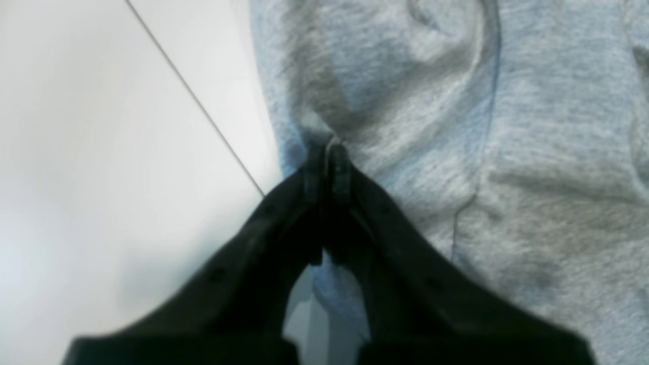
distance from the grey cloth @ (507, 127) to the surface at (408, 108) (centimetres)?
Close to 4.8 cm.
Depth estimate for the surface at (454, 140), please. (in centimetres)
12.5 cm from the camera.
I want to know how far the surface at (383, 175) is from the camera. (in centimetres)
It's about 12.3 cm away.
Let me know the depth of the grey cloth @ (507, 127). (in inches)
5.0 in.
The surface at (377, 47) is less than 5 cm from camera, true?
no
